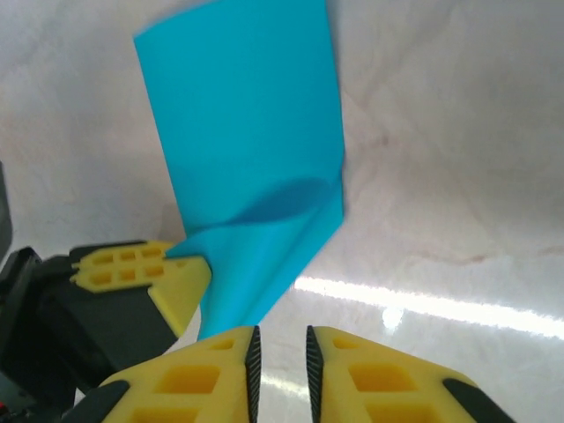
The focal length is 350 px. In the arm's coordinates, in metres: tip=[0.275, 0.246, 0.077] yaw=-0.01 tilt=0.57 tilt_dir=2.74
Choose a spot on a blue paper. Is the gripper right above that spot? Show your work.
Blue paper: pixel (240, 74)
Going straight down, the gripper lands at: (363, 259)
Offset right in the image ≈ -0.059 m
Offset up in the image ≈ 0.079 m
Image right, in the arm's axes = (cos(yaw), sin(yaw)) = (cos(-0.01), sin(-0.01)) = (1.000, -0.010)
Image up, in the arm's axes = (-sin(yaw), cos(yaw)) = (0.010, 1.000)
Move = offset right * image right + offset up * image up = -0.059 * (1.000, -0.010) + 0.079 * (0.010, 1.000) = (-0.058, 0.080) m
Target = tip + move = (0.275, 0.246) + (-0.058, 0.080) = (0.217, 0.326) m
Length of the move = sqrt((-0.058)^2 + 0.080^2) = 0.099 m
Lined up (within 0.02 m)? 0.099 >= 0.02, so no
